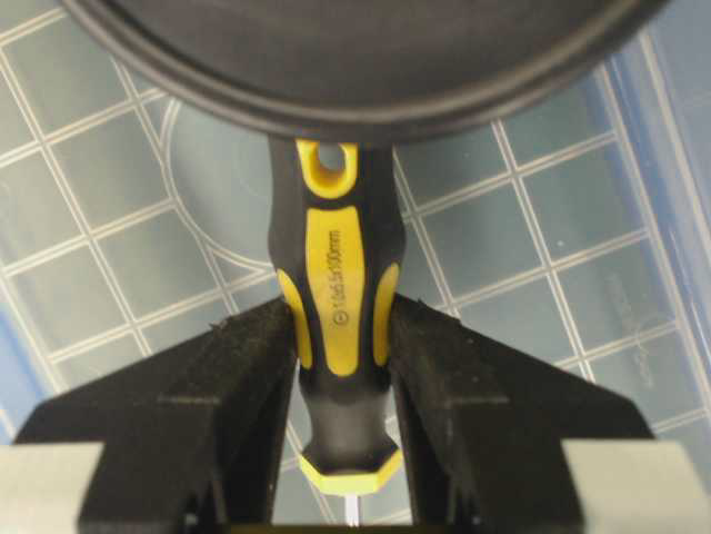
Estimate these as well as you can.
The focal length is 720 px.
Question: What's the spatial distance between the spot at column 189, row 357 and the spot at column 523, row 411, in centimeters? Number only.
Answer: 5.0

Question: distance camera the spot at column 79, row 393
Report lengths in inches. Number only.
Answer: 3.6

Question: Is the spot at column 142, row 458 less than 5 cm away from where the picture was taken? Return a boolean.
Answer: False

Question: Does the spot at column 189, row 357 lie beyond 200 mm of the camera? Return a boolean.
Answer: False

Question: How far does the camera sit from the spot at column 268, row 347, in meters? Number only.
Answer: 0.121

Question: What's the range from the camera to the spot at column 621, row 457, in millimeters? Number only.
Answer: 78

